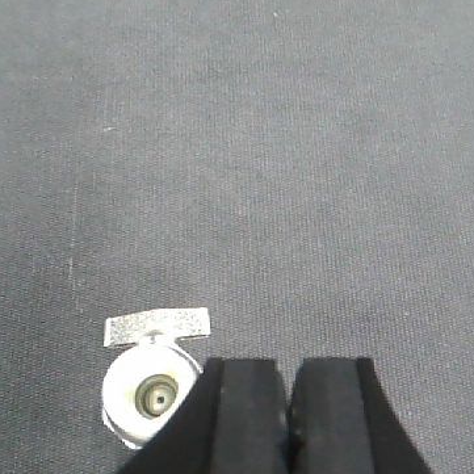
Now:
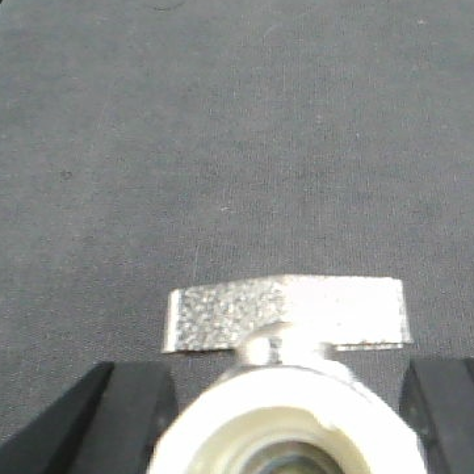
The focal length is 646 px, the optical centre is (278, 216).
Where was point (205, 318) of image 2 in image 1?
moved
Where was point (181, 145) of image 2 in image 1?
[46, 33]
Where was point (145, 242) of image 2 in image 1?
[7, 181]
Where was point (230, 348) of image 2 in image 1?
moved
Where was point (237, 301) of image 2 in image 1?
moved
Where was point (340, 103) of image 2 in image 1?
out of view
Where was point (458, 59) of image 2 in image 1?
out of view
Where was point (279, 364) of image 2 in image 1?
moved
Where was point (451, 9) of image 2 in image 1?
out of view
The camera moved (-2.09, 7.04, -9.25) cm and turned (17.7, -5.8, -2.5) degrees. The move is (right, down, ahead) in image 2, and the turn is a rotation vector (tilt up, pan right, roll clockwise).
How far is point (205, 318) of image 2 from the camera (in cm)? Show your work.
Match in image 1: it moved, so can't triangulate
Depth ~ 14.8 cm
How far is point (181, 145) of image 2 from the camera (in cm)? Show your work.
Match in image 1: (46, 33)
Lens distortion: small
With the camera's turn undone = (46, 33) rotated by (-17.7, 5.8, 2.5) degrees = (129, 232)
Shift in y = 232 - 145 = 87 px
Pixels from centre = 232 - 216 = 16 px
Depth = (focal length * move down - pixels from centre * move ahead) / shift = (646 * 7.04 - 16 * (-9.25)) / 87 = (4547.84 - (-148)) / 87 = 4695.84 / 87 = 54.0 cm
